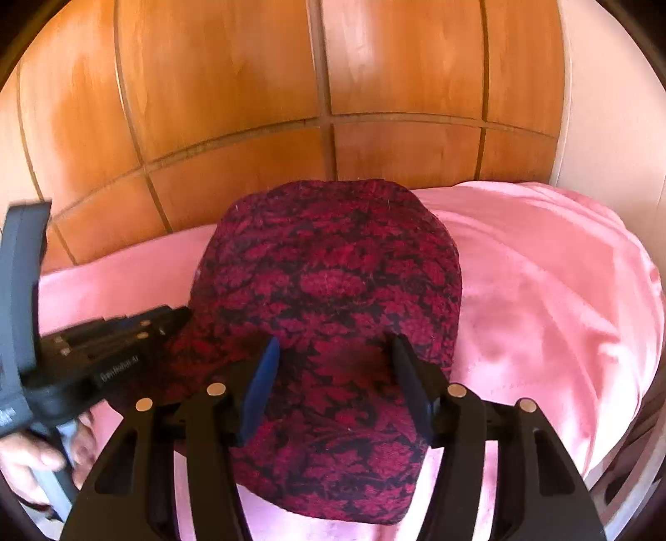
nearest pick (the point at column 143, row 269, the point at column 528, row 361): point at column 528, row 361
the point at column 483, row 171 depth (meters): 0.539
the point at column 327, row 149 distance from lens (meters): 0.464
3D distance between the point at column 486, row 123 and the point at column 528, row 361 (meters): 0.552
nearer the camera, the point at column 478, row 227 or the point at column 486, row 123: point at column 478, row 227
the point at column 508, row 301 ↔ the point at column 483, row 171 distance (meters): 0.466
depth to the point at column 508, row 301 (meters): 0.242
